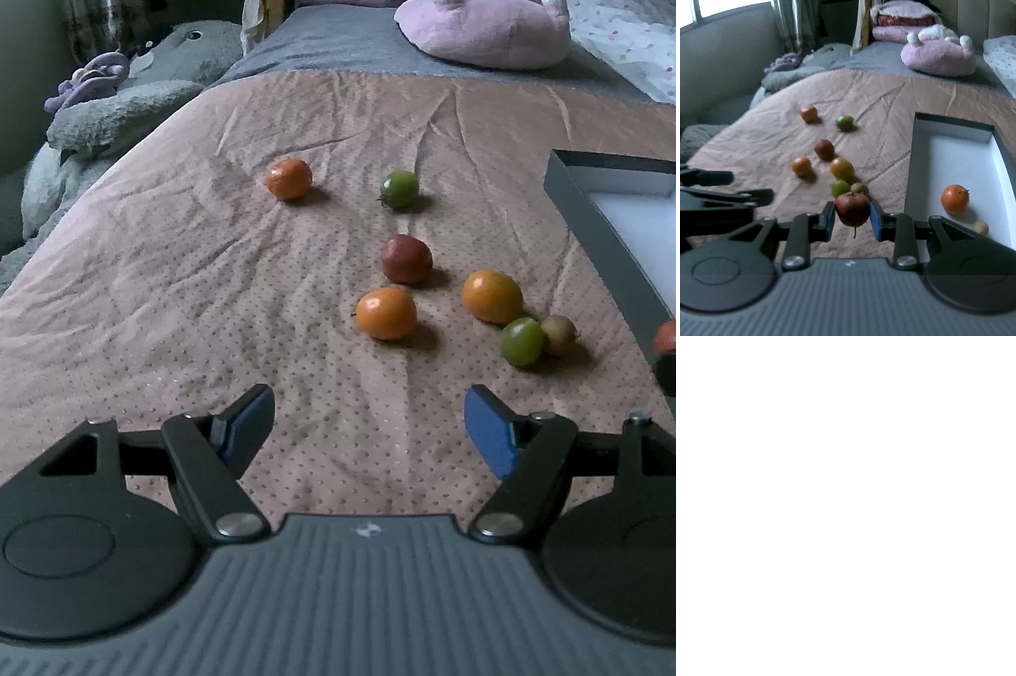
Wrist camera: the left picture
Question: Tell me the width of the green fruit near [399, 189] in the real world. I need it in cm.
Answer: 3.3 cm

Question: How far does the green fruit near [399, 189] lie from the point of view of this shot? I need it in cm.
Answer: 35.9 cm

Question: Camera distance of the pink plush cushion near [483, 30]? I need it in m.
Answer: 0.605 m

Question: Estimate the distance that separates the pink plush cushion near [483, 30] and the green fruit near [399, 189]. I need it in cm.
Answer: 44.5 cm

